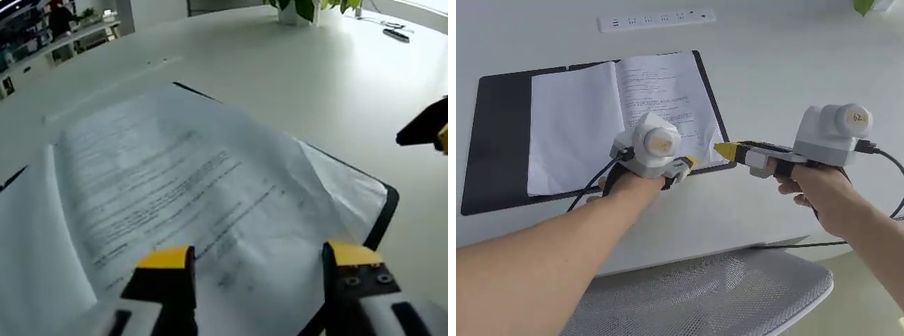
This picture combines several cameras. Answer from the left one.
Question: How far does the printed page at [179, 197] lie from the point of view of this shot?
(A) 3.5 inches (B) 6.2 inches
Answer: (B)

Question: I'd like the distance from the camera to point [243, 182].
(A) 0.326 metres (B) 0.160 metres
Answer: (B)

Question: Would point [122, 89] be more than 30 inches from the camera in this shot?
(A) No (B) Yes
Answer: (A)

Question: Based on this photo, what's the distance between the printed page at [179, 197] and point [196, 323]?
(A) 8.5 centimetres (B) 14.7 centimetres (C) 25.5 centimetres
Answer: (A)

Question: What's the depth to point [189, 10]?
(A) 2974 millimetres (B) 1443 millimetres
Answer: (A)

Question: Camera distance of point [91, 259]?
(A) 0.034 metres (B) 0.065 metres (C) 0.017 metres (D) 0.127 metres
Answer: (D)

